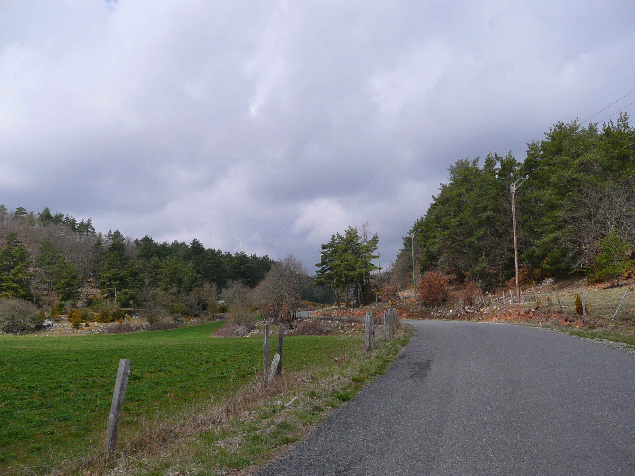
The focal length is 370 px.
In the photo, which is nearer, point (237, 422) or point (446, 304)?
point (237, 422)

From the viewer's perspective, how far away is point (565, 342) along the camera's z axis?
539 inches

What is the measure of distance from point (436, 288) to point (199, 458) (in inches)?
1680

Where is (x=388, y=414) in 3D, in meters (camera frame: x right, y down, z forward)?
(1.21, 3.03, 6.33)

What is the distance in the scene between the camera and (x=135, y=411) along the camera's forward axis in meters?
9.38

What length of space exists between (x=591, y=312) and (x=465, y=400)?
17297 mm

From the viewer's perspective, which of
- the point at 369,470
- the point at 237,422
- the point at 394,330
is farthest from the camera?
the point at 394,330

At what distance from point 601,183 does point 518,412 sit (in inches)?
1543

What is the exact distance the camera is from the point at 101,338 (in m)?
44.2

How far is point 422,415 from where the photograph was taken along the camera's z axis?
20.1 ft

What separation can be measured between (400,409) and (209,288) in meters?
74.2

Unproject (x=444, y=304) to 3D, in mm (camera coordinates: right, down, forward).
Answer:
(15516, 8073, 44908)

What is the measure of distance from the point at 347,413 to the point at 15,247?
276ft

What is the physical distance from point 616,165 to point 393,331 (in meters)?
35.7

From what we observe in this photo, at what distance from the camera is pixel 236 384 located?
12442mm

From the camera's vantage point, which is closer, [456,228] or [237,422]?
[237,422]

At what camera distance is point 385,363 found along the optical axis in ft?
38.2

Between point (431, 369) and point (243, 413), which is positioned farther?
point (431, 369)

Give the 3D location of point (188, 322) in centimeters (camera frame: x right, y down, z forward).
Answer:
(-2277, 1508, 6556)

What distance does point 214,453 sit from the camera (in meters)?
4.90

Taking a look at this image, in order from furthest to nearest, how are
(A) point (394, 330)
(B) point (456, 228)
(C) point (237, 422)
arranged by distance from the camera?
(B) point (456, 228)
(A) point (394, 330)
(C) point (237, 422)

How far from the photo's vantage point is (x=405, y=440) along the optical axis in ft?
16.5

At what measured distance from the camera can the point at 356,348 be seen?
712 inches
